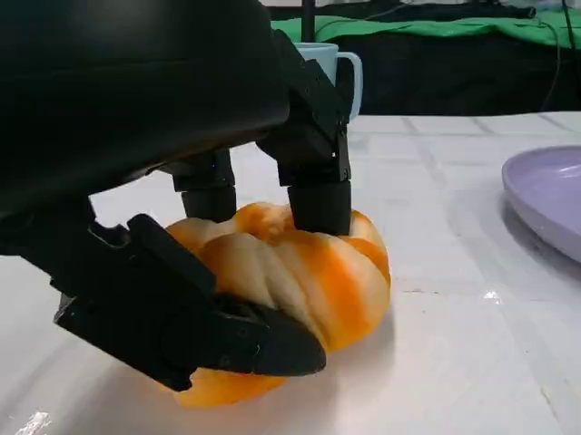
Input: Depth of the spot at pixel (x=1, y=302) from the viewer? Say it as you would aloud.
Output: seven inches
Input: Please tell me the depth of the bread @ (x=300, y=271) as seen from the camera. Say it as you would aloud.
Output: five inches
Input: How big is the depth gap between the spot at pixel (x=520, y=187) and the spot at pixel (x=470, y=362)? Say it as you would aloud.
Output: four inches
